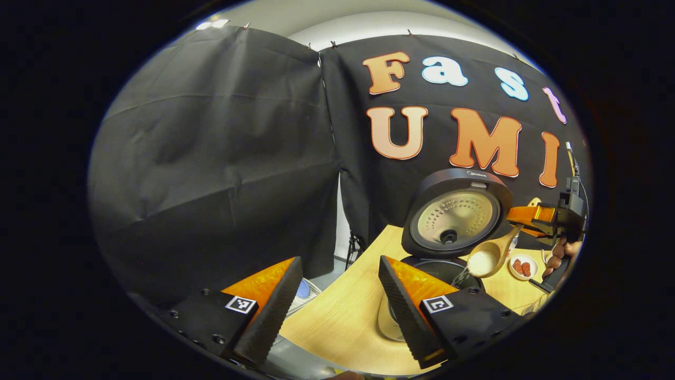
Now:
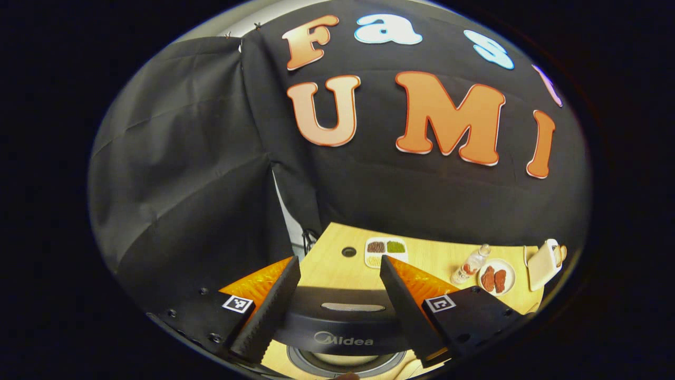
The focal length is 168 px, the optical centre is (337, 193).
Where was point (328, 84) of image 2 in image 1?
[403, 111]
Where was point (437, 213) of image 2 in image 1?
hidden
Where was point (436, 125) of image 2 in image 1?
[477, 147]
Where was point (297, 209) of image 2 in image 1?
[353, 213]
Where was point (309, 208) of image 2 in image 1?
[362, 214]
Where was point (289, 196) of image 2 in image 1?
[349, 201]
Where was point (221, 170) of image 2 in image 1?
[304, 163]
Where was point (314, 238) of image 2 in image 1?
[358, 245]
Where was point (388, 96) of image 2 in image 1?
[445, 125]
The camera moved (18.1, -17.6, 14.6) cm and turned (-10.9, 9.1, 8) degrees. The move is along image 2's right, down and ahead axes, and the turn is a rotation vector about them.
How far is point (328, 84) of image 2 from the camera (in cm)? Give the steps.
Same point in image 1: (403, 111)
Lens distortion: too large to triangulate
Depth by eye ≈ 50.8 cm
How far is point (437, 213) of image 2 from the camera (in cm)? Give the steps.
Same point in image 1: hidden, so can't triangulate
Depth by eye ≈ 56.7 cm
